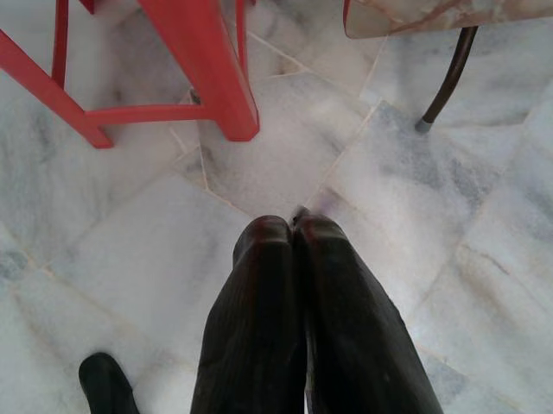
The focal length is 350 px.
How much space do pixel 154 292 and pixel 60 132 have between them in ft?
1.244

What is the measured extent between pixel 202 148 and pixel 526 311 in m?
0.677

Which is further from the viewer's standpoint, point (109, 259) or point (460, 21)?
point (109, 259)

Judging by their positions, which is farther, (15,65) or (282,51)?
(282,51)

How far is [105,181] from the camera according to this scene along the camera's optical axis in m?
0.681

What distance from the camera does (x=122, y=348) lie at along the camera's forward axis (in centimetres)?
63.6

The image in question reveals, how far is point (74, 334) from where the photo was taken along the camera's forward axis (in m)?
0.643

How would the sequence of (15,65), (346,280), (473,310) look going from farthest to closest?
(473,310)
(15,65)
(346,280)

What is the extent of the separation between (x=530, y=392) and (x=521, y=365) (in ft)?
0.146

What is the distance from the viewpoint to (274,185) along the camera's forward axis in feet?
2.199

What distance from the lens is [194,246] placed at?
2.156ft

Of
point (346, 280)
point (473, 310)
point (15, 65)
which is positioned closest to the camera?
point (346, 280)

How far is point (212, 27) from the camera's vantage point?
395 mm

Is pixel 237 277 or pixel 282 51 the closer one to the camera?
pixel 237 277

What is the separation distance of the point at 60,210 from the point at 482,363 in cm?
83.8

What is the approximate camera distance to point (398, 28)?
42.8 centimetres

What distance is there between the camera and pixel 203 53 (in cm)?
40.3

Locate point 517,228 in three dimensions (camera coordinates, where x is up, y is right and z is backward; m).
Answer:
(-0.051, 0.457, -0.651)

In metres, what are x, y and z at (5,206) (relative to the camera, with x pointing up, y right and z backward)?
(-0.009, -0.533, -0.682)

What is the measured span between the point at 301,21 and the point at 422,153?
36.7cm

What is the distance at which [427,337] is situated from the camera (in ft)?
2.051

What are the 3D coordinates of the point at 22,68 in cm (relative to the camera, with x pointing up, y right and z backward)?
(16.4, -31.0, -42.5)

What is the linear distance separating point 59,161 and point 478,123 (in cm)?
83.5
